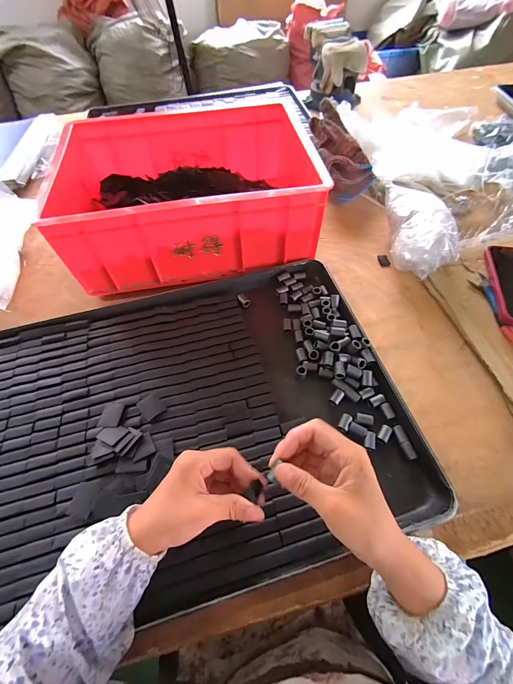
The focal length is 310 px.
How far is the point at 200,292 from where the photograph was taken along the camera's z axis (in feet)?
1.668

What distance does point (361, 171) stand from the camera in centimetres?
61.5

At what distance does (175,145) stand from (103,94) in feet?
6.453

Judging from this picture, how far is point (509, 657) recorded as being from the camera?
246 mm

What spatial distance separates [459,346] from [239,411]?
1.085ft

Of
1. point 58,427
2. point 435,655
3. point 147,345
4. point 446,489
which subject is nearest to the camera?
point 435,655

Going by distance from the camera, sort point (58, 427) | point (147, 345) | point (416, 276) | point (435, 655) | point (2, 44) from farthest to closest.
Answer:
point (2, 44)
point (416, 276)
point (147, 345)
point (58, 427)
point (435, 655)

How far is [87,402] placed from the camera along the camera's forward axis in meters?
0.404

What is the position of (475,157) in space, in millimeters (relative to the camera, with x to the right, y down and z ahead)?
(483, -407, 680)

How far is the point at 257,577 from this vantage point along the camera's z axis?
311 millimetres

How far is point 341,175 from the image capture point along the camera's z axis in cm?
62.6

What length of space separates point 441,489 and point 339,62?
0.995 m

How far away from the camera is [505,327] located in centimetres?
44.8

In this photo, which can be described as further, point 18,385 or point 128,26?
point 128,26

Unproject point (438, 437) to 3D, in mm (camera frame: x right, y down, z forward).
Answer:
(231, 122, 392)

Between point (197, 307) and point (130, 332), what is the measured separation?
10.7cm

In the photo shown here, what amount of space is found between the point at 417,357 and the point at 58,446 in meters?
0.487

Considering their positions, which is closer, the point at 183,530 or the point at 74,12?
the point at 183,530

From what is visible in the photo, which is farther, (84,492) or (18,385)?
(18,385)

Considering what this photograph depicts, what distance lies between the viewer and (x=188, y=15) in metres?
1.940

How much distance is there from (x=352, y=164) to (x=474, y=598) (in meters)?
0.654

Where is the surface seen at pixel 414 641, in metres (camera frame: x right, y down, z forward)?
(0.124, 0.235, 0.242)

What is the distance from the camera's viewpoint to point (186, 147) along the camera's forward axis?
603mm
